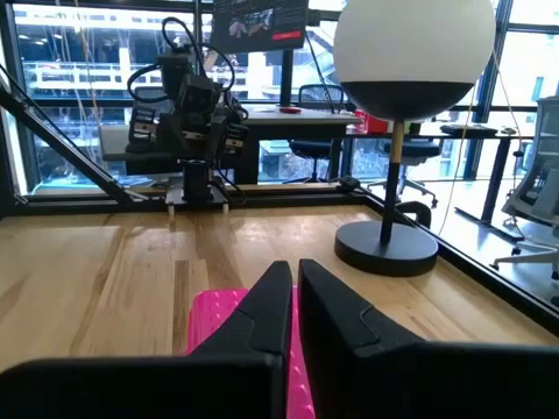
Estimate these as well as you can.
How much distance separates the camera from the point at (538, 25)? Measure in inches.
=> 144.9
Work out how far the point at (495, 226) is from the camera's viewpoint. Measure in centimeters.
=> 317.4
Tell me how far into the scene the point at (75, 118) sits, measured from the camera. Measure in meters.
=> 3.119
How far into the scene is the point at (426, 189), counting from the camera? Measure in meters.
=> 3.730
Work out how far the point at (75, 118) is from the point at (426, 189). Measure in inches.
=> 129.4
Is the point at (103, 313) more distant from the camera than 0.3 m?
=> Yep
